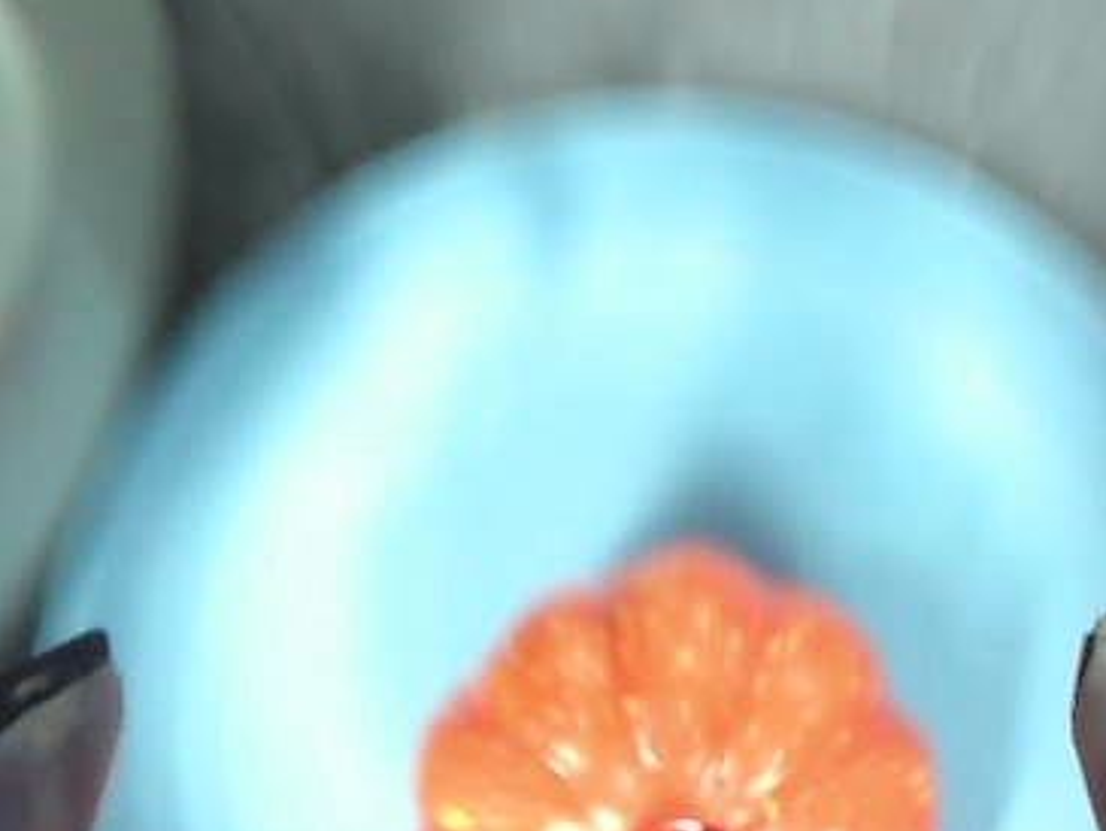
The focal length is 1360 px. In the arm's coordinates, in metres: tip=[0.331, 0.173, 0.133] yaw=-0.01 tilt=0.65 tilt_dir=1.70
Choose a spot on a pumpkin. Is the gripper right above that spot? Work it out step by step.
Pumpkin: pixel (677, 820)
Going straight down, the gripper lands at: (640, 707)
Error right in the image ≈ 0.005 m
Error up in the image ≈ -0.015 m
Image right, in the arm's axes = (cos(yaw), sin(yaw)) = (cos(-0.01), sin(-0.01)) = (1.000, -0.010)
Image up, in the arm's axes = (-sin(yaw), cos(yaw)) = (0.010, 1.000)
Move = error right × image right + error up × image up = 0.005 × (1.000, -0.010) + (-0.015) × (0.010, 1.000) = (0.005, -0.015) m
Target = tip + move = (0.331, 0.173) + (0.005, -0.015) = (0.336, 0.158) m
Length of the move = √(0.005² + (-0.015)²) = 0.016 m
Lined up (within 0.02 m)? 0.016 < 0.02, so yes
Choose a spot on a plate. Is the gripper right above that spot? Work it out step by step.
Plate: pixel (610, 380)
Going straight down, the gripper lands at: (640, 707)
Error right in the image ≈ -0.010 m
Error up in the image ≈ 0.064 m
Image right, in the arm's axes = (cos(yaw), sin(yaw)) = (cos(-0.01), sin(-0.01)) = (1.000, -0.010)
Image up, in the arm's axes = (-sin(yaw), cos(yaw)) = (0.010, 1.000)
Move = error right × image right + error up × image up = -0.010 × (1.000, -0.010) + 0.064 × (0.010, 1.000) = (-0.009, 0.064) m
Target = tip + move = (0.331, 0.173) + (-0.009, 0.064) = (0.322, 0.237) m
Length of the move = √((-0.009)² + 0.064²) = 0.065 m
Lined up (within 0.02 m)? 0.065 ≥ 0.02, so no
